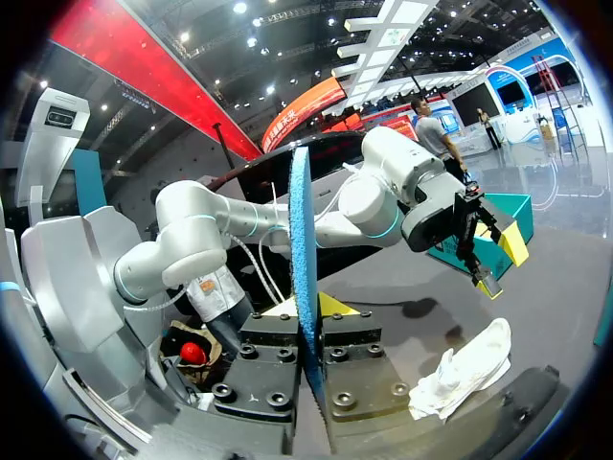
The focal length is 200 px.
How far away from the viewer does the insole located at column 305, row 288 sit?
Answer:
Approximately 86 mm
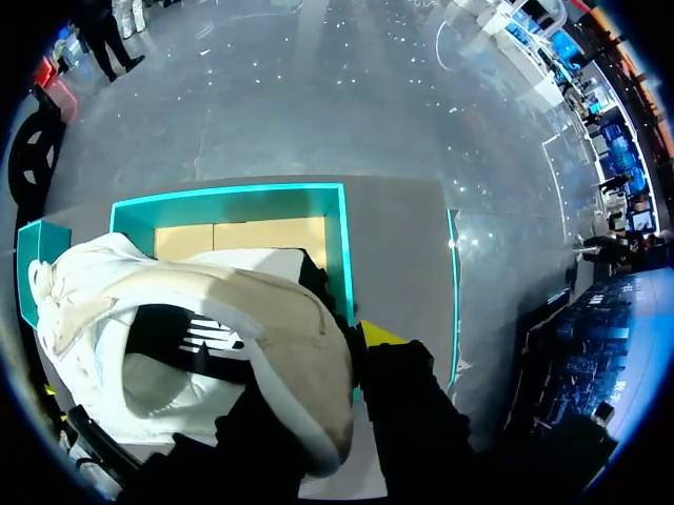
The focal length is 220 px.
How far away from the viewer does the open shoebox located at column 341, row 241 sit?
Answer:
Approximately 277 mm
